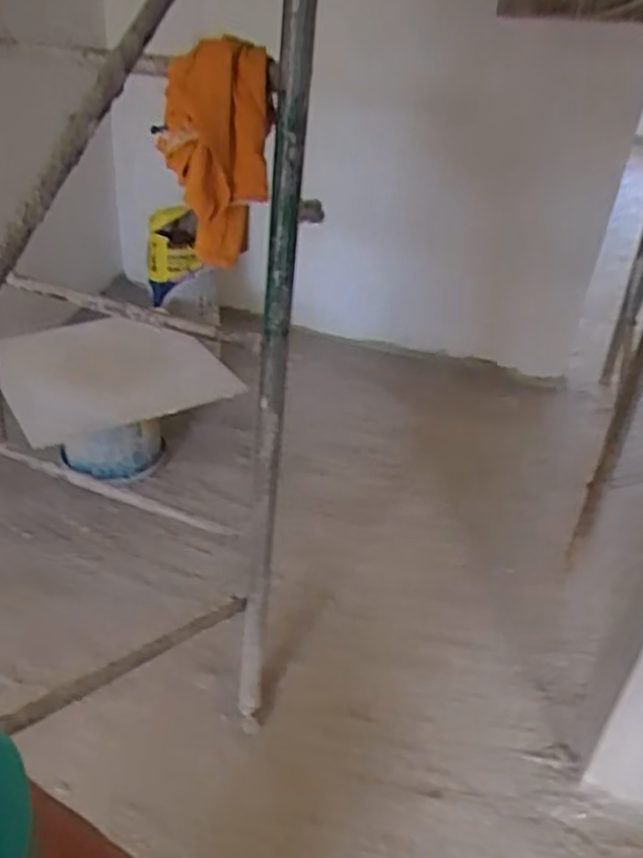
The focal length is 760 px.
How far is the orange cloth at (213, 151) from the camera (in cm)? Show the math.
Endpoints: (223, 34), (213, 266)
True size ≈ 29.8 cm
Size in pixels = sqrt((223 - 213)^2 + (266 - 34)^2) = 232 px
Distance from the camera = focal length * true size / size in pixels = 760 * 29.8 / 232 = 97.6 cm
